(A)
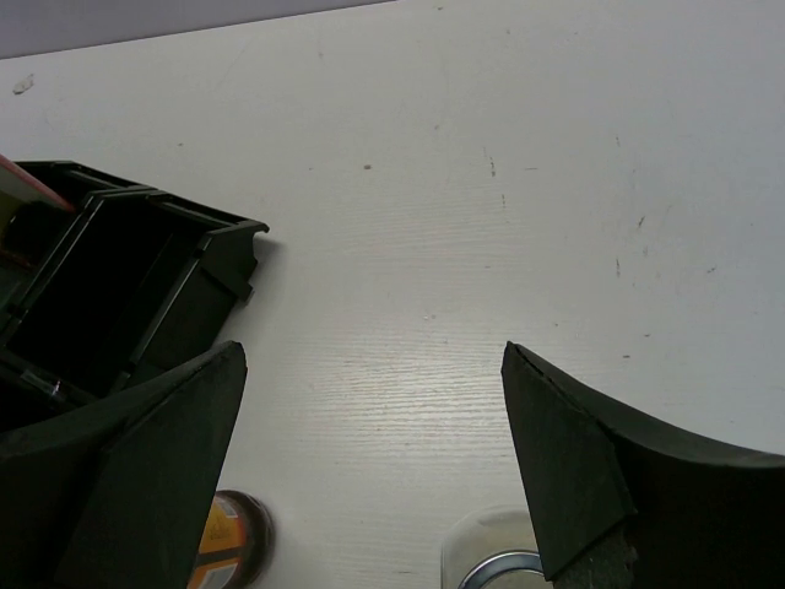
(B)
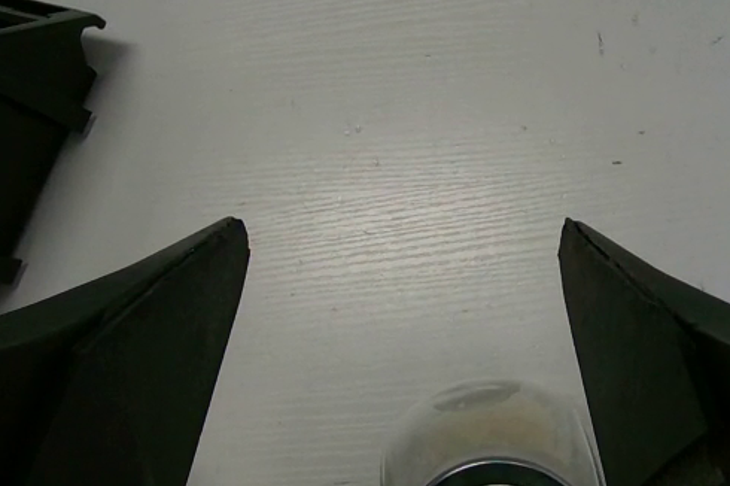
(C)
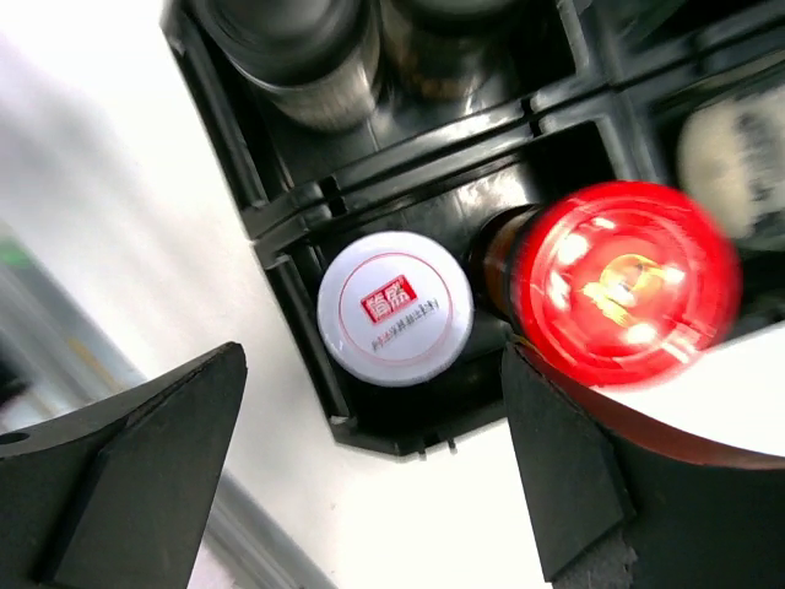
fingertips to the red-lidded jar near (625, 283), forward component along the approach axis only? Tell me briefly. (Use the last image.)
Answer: Approx. 0.015 m.
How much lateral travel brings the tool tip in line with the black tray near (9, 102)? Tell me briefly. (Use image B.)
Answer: Around 0.199 m left.
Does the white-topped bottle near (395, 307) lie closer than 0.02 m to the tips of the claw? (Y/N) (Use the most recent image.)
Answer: N
